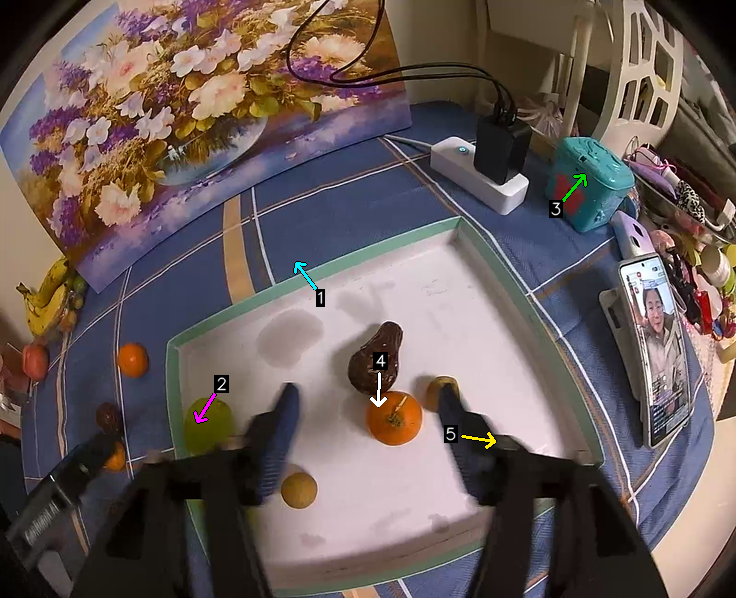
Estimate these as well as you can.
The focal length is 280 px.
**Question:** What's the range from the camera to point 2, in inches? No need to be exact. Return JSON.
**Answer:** {"result_in": 7}

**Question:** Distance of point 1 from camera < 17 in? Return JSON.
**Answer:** {"result": true}

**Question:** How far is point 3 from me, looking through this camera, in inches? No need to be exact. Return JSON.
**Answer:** {"result_in": 7}

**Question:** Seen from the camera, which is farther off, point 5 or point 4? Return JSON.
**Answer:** {"result": "point 4"}

